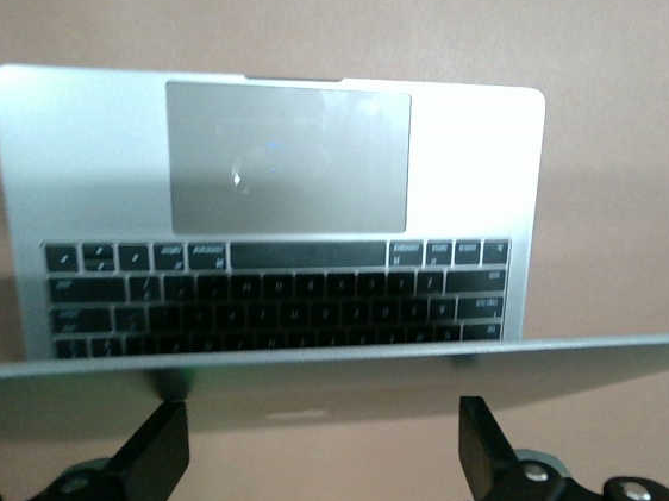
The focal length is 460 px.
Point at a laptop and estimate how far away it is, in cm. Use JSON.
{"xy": [197, 212], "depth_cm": 25.8}
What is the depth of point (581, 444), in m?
0.341
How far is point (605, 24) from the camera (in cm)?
28.0
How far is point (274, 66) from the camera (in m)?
0.254
